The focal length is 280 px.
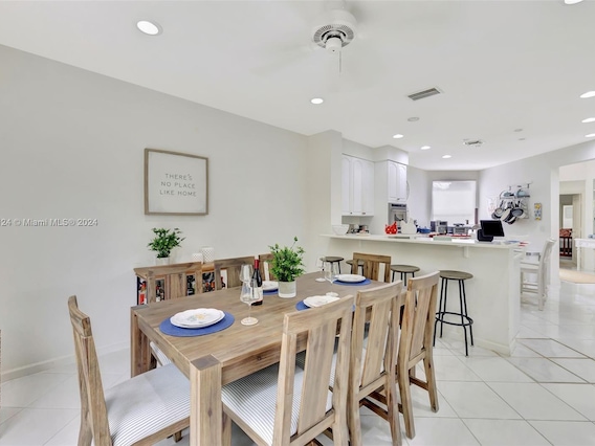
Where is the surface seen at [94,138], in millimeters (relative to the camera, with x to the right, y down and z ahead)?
(-1914, -797, 2627)

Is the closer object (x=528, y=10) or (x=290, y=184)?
(x=528, y=10)

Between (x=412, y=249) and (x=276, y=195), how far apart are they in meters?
2.02

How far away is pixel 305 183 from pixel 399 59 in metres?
2.43

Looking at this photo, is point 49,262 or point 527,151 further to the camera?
point 527,151

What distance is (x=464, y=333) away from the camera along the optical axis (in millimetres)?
2804

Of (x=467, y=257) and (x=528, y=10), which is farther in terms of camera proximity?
(x=467, y=257)

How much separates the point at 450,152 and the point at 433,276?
476 cm

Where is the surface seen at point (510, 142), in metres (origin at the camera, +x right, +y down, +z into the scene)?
(3.75, -1.41, 4.87)

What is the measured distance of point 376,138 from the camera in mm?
4702

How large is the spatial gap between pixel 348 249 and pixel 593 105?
3367 millimetres

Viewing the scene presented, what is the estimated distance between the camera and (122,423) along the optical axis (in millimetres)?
1139

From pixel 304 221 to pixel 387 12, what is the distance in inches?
121

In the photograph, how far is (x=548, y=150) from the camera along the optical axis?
544 cm

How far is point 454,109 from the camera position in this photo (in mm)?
3391

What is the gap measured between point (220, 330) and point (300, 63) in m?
2.23

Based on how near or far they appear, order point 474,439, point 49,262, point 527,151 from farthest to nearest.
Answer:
point 527,151
point 49,262
point 474,439

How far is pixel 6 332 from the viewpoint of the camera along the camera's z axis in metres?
2.25

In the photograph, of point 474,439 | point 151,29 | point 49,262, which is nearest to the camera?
point 474,439

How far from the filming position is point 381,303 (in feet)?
4.69

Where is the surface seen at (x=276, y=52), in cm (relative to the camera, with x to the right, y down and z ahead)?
(-18, -140, 228)

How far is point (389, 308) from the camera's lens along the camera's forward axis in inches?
58.8

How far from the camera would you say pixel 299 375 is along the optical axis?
1.45 meters
